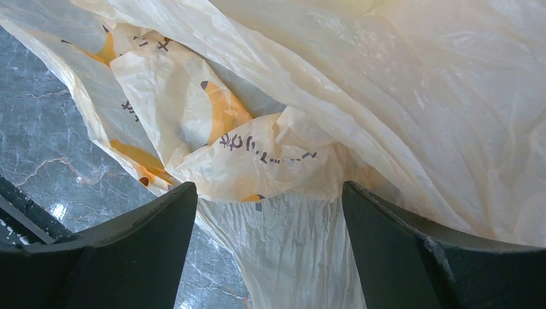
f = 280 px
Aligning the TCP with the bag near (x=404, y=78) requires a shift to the right.
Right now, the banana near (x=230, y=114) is fifty-three millimetres from the gripper tips.
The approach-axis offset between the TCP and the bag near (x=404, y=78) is fifty-six millimetres.
